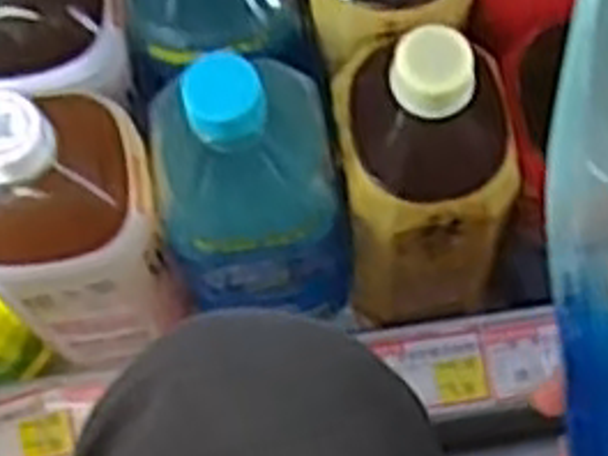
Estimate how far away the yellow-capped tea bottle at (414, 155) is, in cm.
58.2
